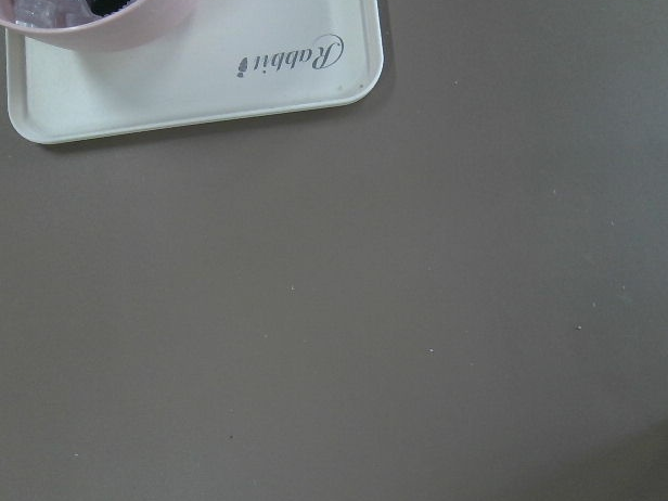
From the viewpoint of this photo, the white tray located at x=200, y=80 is 40.5cm away.
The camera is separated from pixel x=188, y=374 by 38.7cm.
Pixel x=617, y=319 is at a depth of 36.6cm.
